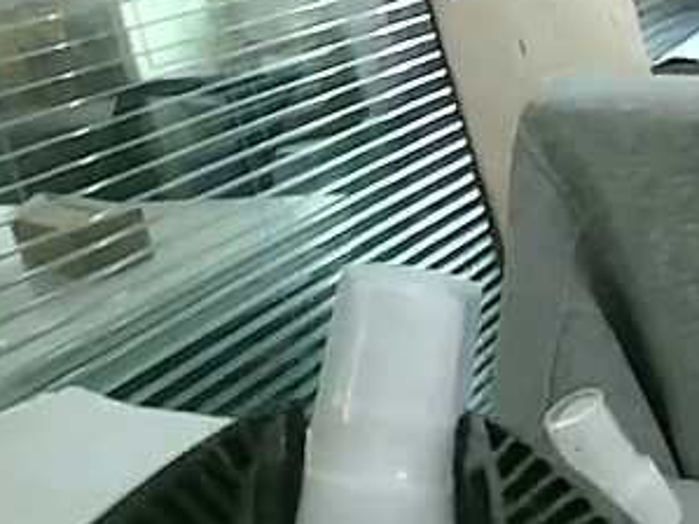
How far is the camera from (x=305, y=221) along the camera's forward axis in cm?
128.6

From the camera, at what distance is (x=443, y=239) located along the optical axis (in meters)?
1.50

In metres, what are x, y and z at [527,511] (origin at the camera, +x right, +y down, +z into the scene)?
(0.019, 0.026, 0.111)

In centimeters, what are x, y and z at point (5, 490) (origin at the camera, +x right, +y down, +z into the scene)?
(-23.0, 15.3, 72.3)

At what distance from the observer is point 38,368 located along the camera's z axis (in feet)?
3.26

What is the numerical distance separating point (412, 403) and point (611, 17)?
180.9 centimetres

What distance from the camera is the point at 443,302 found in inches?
5.52

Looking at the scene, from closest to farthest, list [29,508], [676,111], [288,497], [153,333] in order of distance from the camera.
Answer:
[288,497] < [676,111] < [29,508] < [153,333]

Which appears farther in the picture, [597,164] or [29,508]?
[29,508]

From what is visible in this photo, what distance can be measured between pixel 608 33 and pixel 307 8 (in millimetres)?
708

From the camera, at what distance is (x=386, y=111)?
1.42m

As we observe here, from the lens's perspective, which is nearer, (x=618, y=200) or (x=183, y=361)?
(x=618, y=200)

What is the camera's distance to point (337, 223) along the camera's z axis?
133.3 cm

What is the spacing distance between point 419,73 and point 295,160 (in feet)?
0.95

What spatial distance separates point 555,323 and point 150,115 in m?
0.67

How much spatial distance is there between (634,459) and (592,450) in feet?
0.06

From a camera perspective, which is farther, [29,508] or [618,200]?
[29,508]

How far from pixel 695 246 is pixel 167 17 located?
778 millimetres

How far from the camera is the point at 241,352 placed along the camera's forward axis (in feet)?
3.90

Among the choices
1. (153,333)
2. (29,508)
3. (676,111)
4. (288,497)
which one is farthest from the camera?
(153,333)

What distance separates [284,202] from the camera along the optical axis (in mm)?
1259

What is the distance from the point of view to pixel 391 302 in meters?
0.14

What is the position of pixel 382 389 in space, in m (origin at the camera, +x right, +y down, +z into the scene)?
(0.004, 0.016, 0.136)
